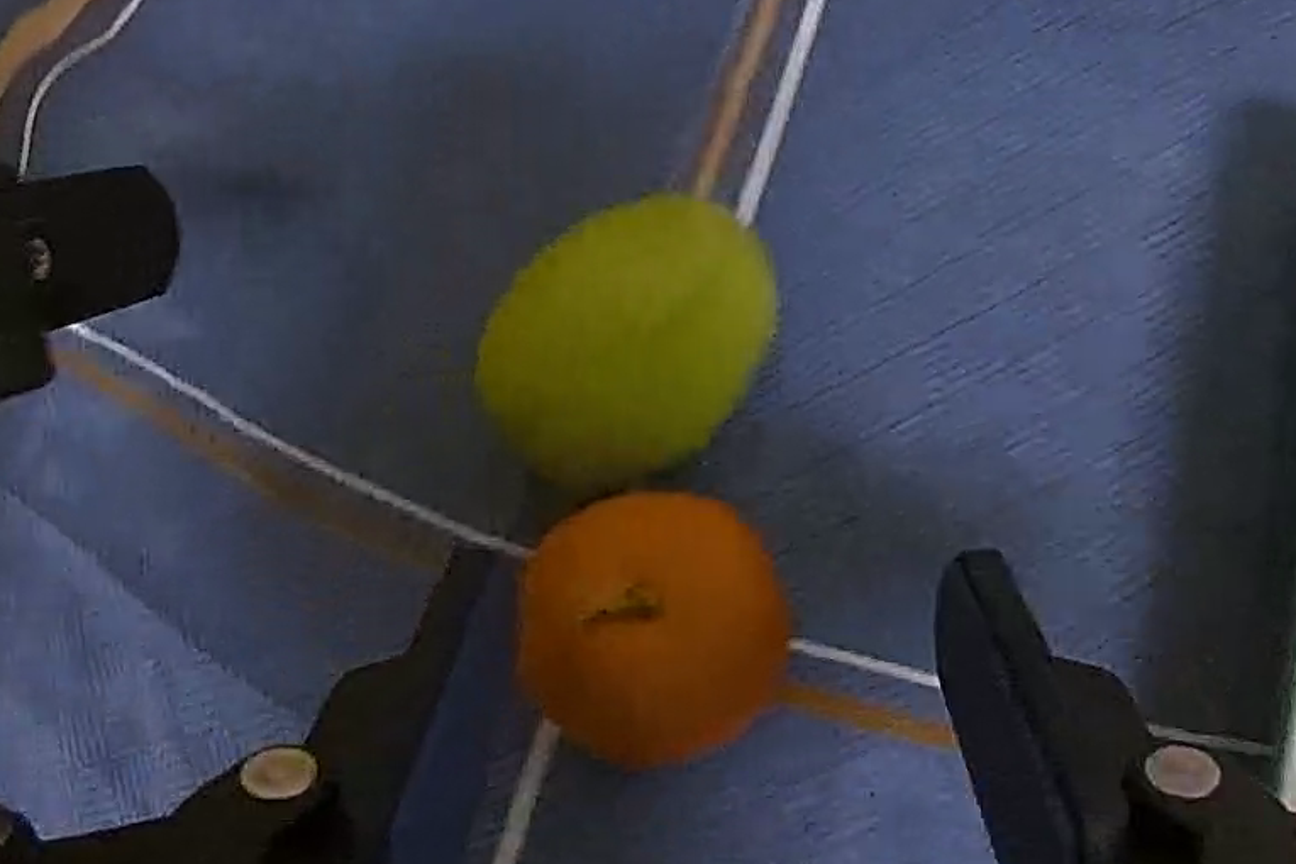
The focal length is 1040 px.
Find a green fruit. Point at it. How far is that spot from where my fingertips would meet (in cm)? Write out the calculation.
Where the fingertips would meet: pixel (725, 595), depth ~ 12.9 cm
Green fruit: pixel (622, 348), depth ~ 14.5 cm
Forward = object depth - fingertip depth = 14.5 - 12.9 = 1.6 cm
Right of the fingertips ~ -1.4 cm
Down from the fingertips ~ -3.1 cm
Distance = sqrt(forward**2 + right**2 + down**2) = sqrt(1.6**2 + (-1.4)**2 + (-3.1)**2) = 3.8 cm
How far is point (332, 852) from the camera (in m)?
0.071
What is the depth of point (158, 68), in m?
0.242
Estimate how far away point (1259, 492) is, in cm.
14.7
